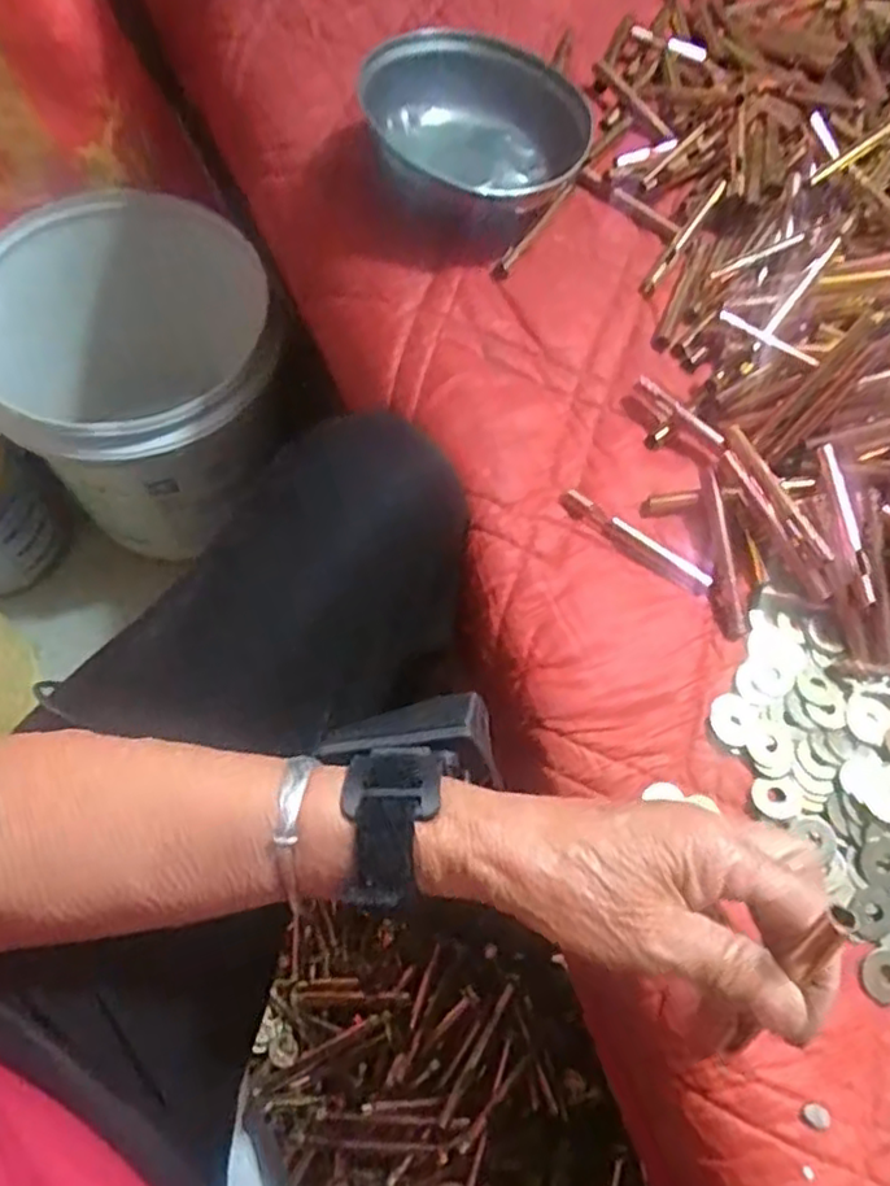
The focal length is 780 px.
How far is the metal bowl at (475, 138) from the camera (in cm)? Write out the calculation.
Edge pixels: (359, 67), (577, 177)
Real span ≈ 14.8 cm
Apparent span = sqrt((577 - 359)^2 + (177 - 67)^2) = 244 px
Distance = focal length * real span / apparent span = 780 * 14.8 / 244 = 47.3 cm
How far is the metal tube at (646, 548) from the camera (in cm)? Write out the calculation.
Edge pixels: (561, 497), (709, 590)
Real span ≈ 9.2 cm
Apparent span = sqrt((709 - 561)^2 + (590 - 497)^2) = 175 px
Distance = focal length * real span / apparent span = 780 * 9.2 / 175 = 41.0 cm
